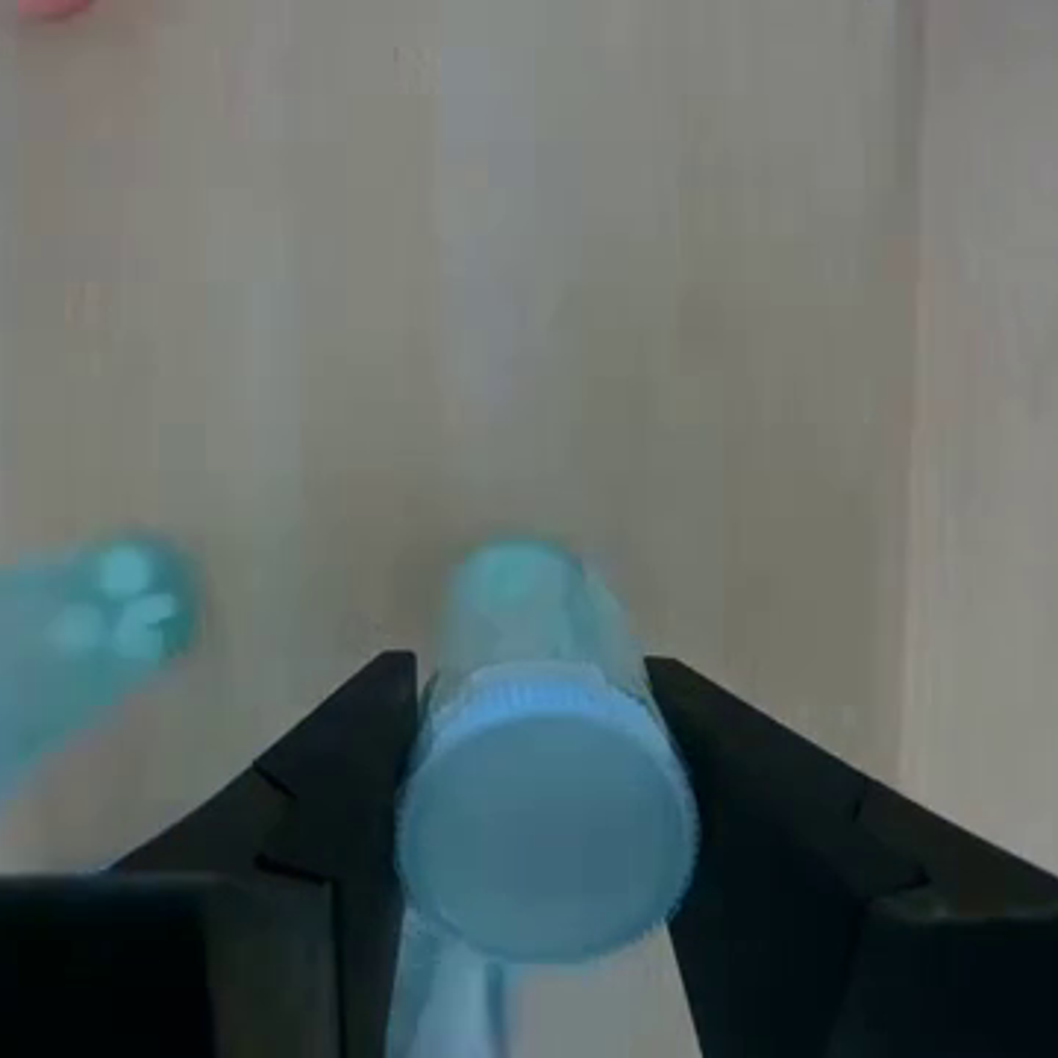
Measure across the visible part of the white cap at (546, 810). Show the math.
Actual size ≈ 2.4 cm
Endpoints: (546, 677), (546, 962)
Size in the image = 962 - 677 = 285 px
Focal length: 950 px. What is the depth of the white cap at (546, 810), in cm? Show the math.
Distance = focal length × actual size / size in the image = 950 × 2.4 / 285 = 8.0 cm
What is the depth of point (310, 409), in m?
0.143
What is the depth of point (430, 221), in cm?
13.4
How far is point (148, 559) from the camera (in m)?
0.148
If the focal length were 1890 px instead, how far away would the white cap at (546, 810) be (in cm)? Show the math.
Distance = focal length × actual size / size in the image = 1890 × 2.4 / 285 = 15.9 cm
